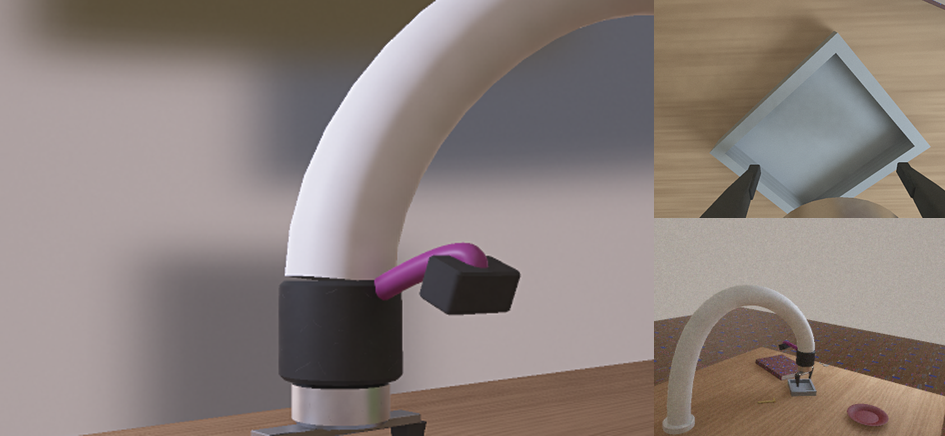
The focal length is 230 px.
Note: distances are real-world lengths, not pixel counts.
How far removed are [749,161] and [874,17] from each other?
0.435 ft

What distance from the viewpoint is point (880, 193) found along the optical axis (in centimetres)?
19.1

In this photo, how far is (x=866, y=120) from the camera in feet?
0.535

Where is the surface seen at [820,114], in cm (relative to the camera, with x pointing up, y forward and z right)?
(-0.4, 16.2, 1.5)

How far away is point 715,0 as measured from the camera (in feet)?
0.462

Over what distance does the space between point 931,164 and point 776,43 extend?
6.00 inches

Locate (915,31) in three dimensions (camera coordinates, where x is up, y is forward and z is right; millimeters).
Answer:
(49, 143, 73)

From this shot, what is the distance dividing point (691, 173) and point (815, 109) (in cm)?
11.7

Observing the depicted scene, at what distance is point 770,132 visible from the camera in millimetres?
169

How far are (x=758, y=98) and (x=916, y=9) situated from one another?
0.116m

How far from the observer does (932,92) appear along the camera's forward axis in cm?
15.7

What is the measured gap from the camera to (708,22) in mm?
145

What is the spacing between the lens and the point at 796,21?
143 millimetres

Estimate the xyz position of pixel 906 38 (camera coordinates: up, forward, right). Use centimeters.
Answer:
(4.5, 14.4, 6.8)

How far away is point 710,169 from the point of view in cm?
18.7

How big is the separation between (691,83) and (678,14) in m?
0.043

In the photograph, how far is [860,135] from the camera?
0.167m
